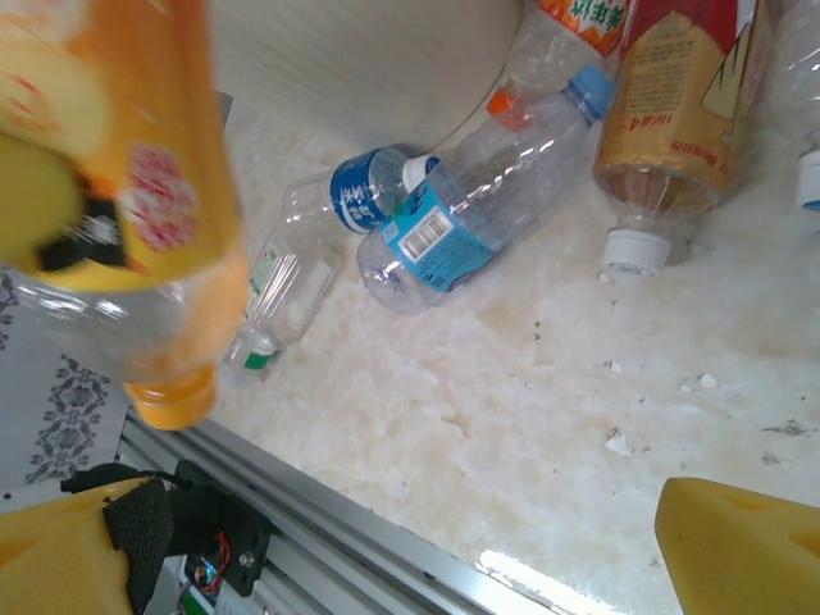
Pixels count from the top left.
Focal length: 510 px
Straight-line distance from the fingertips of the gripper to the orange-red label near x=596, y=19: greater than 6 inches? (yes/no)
Yes.
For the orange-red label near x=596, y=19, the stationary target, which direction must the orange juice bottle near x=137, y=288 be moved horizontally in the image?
right
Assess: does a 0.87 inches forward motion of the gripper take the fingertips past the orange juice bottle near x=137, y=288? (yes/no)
No.
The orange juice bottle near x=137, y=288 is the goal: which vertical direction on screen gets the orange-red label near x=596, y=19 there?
down
